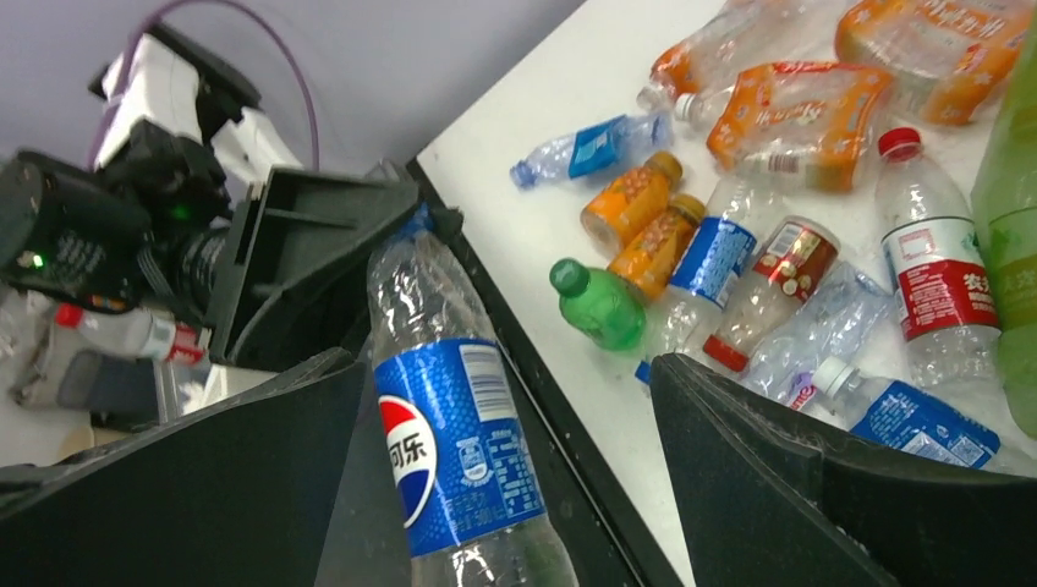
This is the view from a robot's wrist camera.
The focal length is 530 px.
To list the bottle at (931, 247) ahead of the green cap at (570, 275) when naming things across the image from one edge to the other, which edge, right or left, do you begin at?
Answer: Right.
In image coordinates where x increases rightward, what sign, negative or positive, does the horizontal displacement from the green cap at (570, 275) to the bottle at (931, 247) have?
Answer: Positive.
